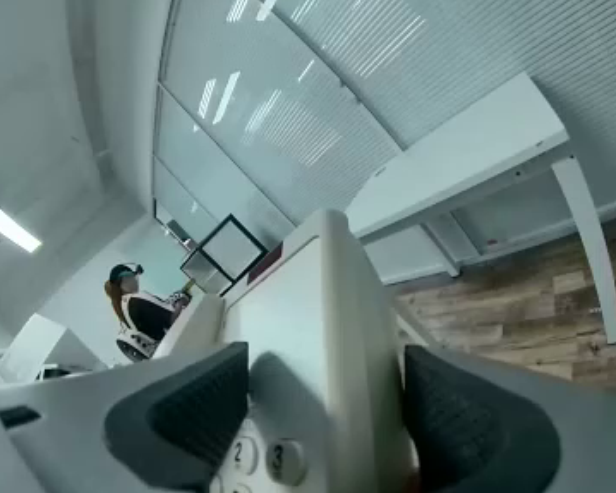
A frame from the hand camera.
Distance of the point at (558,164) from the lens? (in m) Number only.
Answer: 0.34
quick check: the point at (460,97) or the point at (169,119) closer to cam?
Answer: point at (460,97)
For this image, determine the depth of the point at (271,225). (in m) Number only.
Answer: 2.21
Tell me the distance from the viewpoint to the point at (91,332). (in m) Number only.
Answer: 3.71
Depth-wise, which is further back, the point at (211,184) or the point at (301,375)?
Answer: point at (211,184)
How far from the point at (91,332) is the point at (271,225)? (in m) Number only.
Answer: 4.07
